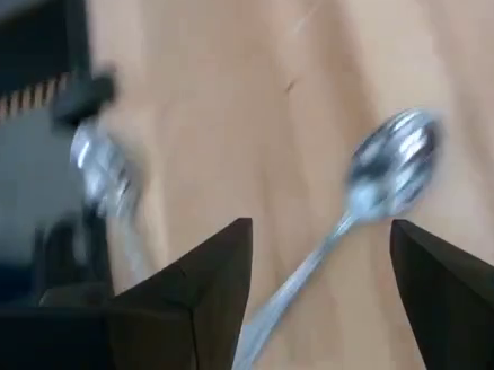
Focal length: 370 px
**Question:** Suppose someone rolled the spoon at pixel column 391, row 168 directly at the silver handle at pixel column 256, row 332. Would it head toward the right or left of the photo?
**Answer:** left

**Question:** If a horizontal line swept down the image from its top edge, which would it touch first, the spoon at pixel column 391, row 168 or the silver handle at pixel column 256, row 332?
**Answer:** the spoon

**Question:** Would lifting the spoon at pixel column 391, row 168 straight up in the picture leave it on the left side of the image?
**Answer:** no

